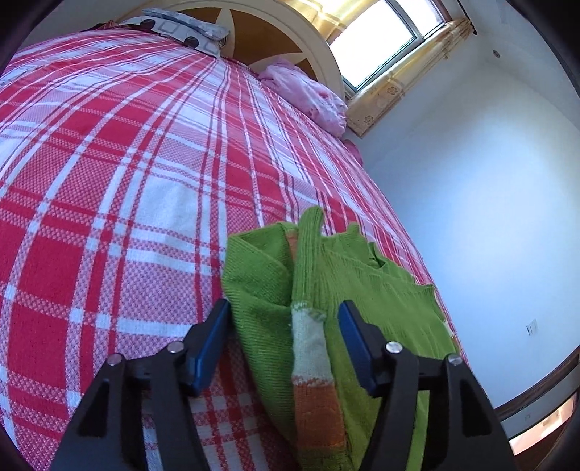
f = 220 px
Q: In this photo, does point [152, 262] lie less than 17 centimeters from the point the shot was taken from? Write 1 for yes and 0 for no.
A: 1
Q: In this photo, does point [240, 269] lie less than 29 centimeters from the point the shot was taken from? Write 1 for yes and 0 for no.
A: 1
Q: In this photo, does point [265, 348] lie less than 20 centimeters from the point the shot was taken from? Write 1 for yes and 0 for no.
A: 1
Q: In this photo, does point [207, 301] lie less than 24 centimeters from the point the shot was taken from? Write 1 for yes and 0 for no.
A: 1
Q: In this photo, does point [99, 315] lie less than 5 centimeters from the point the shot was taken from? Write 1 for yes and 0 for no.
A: 0
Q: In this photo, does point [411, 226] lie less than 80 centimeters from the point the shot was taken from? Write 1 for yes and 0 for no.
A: 0
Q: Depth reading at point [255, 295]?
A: 12 centimeters
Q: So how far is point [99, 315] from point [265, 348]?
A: 8 centimeters
